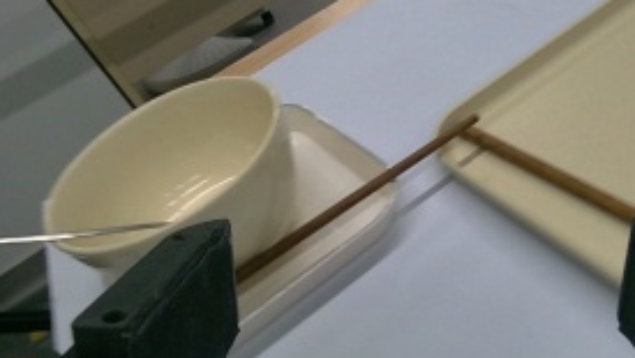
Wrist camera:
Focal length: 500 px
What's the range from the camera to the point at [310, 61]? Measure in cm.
42.0
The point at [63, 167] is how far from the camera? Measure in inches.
55.0
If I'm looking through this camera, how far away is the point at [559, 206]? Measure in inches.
8.3
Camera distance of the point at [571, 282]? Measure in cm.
18.5
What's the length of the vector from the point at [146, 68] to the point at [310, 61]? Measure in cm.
111.6
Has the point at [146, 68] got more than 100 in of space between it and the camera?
no
